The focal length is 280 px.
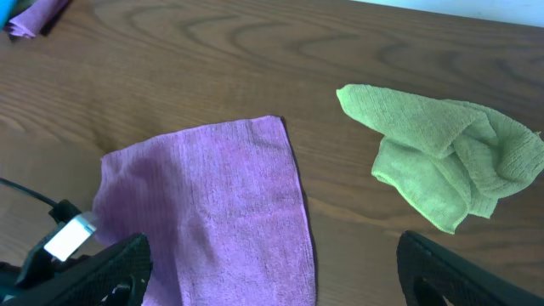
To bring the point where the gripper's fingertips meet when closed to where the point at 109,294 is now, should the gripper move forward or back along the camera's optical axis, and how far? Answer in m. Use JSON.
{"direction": "back", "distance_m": 0.021}

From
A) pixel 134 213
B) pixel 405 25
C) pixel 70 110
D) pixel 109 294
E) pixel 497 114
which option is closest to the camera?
pixel 109 294

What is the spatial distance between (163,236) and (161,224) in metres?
0.017

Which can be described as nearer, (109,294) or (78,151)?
(109,294)

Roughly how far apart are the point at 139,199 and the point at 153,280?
11.5 centimetres

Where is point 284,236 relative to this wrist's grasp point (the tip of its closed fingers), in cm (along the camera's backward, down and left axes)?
(-27.6, 8.0, -2.0)

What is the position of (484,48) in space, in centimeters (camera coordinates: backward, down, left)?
(-40.8, -15.5, -32.1)

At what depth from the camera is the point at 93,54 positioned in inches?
19.12

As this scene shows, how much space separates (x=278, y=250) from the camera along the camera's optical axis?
1.205ft

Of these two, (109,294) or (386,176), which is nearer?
(109,294)

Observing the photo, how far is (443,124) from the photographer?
1.068 feet

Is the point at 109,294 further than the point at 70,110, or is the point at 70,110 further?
the point at 70,110

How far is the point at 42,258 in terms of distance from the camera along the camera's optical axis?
27.0 cm

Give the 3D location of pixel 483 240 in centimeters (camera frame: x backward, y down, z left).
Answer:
(-34.5, 11.2, -27.0)

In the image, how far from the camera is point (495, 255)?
0.339 meters

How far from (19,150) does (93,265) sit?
0.534m

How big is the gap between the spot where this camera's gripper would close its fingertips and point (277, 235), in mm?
289

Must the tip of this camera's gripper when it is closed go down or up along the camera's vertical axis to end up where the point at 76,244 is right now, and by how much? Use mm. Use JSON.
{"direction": "down", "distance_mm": 55}

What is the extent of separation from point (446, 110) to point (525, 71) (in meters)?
0.176

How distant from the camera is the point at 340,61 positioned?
1.406ft

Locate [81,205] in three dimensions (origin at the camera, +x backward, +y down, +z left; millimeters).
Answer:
(-417, 82, 287)

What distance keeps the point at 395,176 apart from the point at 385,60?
0.602 feet

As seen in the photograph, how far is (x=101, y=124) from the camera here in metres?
0.448

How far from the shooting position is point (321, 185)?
1.261ft

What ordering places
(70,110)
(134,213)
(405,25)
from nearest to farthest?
(134,213), (405,25), (70,110)

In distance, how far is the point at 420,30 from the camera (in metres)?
0.427
